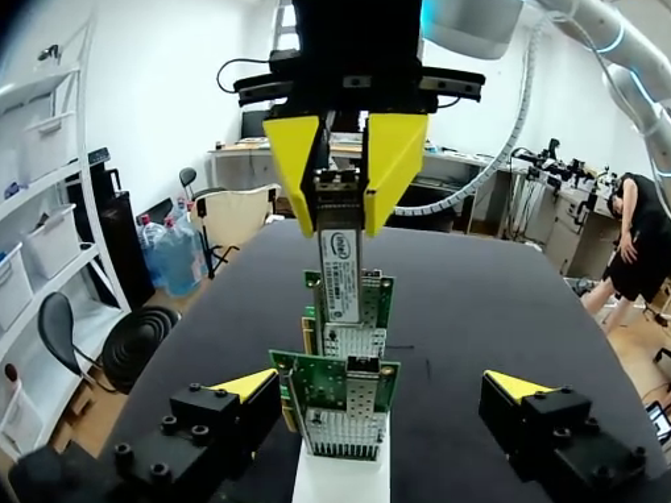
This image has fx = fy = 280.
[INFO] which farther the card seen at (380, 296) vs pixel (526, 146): pixel (526, 146)
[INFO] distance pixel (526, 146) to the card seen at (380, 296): 3.20 meters
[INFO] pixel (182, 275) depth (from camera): 1.61 meters
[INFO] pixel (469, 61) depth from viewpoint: 2.16 meters
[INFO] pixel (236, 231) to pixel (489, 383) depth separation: 1.33 meters
